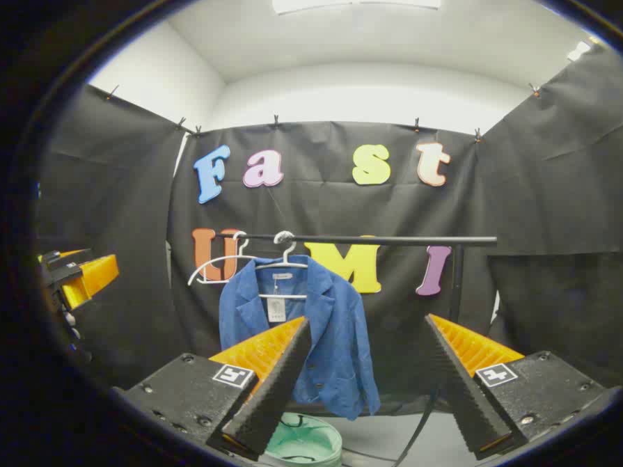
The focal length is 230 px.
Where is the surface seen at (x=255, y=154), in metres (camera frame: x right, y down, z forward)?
(-0.328, -0.485, 1.141)

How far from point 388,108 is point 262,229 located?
4.663 feet

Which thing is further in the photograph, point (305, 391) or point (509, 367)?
point (305, 391)

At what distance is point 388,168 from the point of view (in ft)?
3.45

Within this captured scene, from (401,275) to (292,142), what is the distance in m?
0.97

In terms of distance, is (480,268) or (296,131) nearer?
(480,268)

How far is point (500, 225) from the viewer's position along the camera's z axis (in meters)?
0.74

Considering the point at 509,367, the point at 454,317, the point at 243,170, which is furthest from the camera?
the point at 243,170

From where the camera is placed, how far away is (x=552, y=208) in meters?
0.43

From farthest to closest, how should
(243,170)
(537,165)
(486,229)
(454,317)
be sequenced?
(243,170) → (486,229) → (537,165) → (454,317)

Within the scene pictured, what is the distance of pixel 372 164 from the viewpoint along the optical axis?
3.499 ft

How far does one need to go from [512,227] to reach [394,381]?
108.9cm

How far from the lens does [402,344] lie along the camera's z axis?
0.93 metres

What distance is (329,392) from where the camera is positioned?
0.53 meters

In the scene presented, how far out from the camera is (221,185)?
1.14 metres

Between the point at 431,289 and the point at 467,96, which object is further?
the point at 467,96

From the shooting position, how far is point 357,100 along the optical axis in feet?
4.99

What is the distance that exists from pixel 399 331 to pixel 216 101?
2.65 m

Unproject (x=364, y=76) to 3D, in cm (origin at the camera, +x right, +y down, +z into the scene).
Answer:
(36.9, -165.1, 153.6)

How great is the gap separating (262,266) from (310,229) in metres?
0.48

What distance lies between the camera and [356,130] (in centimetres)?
110.2

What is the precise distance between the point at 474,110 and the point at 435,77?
0.54 meters

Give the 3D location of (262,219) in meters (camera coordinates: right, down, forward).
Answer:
(-0.243, -0.076, 1.083)
